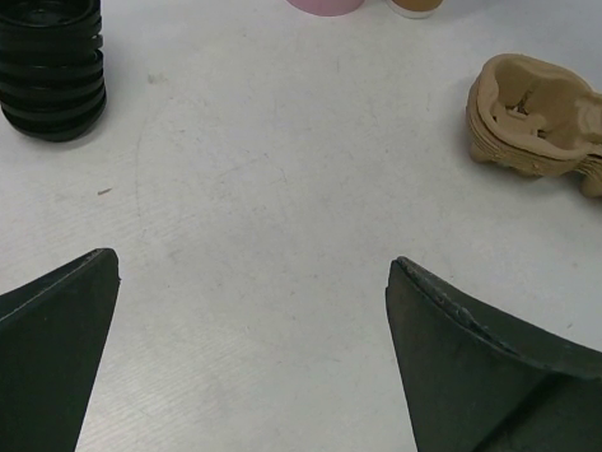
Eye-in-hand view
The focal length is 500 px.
### Please say whether the brown pulp cup carrier at (575, 131) lies to the right of the robot's hand. (Y/N)
Y

### Moving forward 11 cm along where it's aimed, does the hand stay short of the brown pulp cup carrier at (575, 131)? (Y/N)
Y

